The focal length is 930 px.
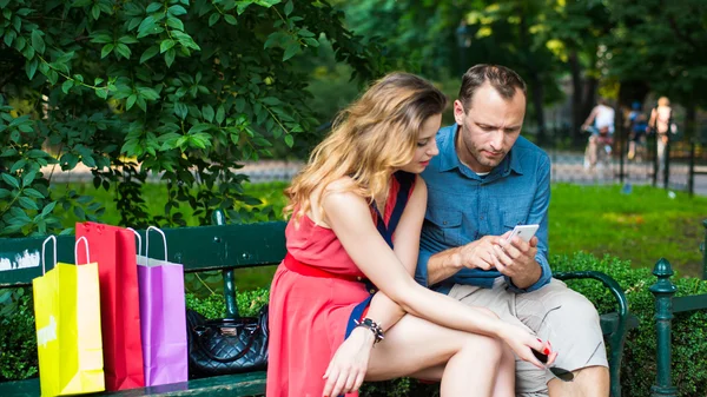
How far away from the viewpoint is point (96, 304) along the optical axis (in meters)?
3.00

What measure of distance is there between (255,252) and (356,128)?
946 millimetres

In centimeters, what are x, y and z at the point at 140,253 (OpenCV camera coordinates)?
(-82, 21, 359)

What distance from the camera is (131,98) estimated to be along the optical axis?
3979 mm

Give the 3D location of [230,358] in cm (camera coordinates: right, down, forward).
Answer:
(-45, 59, 342)

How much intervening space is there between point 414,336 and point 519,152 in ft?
3.33

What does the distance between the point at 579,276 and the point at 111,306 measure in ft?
6.18

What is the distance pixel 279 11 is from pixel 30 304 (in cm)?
175

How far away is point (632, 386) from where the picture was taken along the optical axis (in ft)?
14.1

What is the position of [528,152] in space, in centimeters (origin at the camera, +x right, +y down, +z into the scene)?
(71, -19, 374)

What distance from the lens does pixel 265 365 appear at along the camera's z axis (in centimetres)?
344

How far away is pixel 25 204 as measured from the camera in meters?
3.81

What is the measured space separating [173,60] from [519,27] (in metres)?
25.6

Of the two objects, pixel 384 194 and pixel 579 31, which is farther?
pixel 579 31

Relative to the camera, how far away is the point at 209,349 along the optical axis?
3.44 m

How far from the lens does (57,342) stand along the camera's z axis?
2.96 m

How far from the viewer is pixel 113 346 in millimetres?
3184

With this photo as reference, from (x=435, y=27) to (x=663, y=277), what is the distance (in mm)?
24732

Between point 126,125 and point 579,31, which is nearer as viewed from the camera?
point 126,125

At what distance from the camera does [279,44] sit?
14.3 feet

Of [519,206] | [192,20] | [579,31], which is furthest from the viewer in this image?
[579,31]

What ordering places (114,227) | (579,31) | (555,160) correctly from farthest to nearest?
1. (579,31)
2. (555,160)
3. (114,227)

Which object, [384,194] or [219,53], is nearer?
[384,194]
